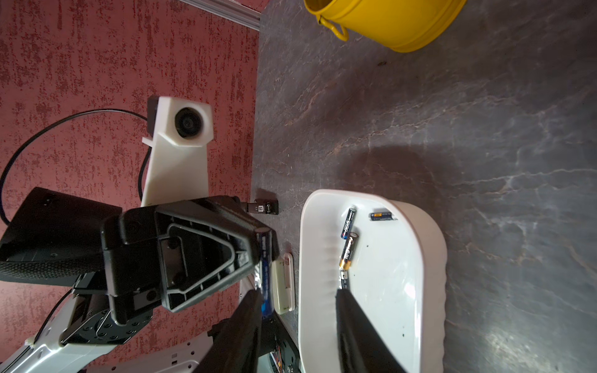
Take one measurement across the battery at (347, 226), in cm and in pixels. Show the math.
Actual size ~ 4.4 cm
Opposite edges: (343, 239), (353, 207)
Apparent size = sqrt((353 - 343)**2 + (239 - 207)**2) = 34 px
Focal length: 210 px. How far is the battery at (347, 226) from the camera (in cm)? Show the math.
Depth = focal length * actual size / apparent size = 210 * 4.4 / 34 = 27.2 cm
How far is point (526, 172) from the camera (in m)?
0.15
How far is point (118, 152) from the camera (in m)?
0.55
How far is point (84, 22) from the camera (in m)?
0.48
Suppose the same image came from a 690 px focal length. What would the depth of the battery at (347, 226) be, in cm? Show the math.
Depth = focal length * actual size / apparent size = 690 * 4.4 / 34 = 89.3 cm
